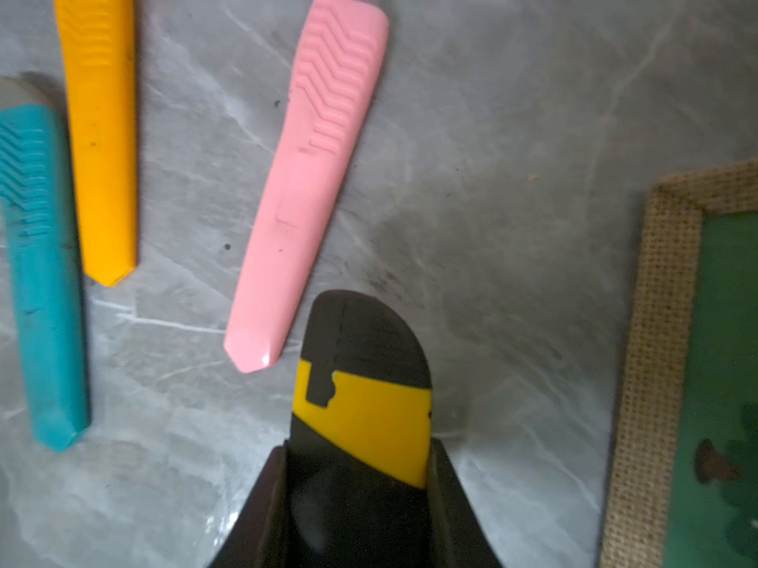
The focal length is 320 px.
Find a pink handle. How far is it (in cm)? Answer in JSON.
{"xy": [346, 28], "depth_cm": 12.4}
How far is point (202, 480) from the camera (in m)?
0.14
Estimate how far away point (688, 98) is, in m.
0.12
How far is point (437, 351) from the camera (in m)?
0.13
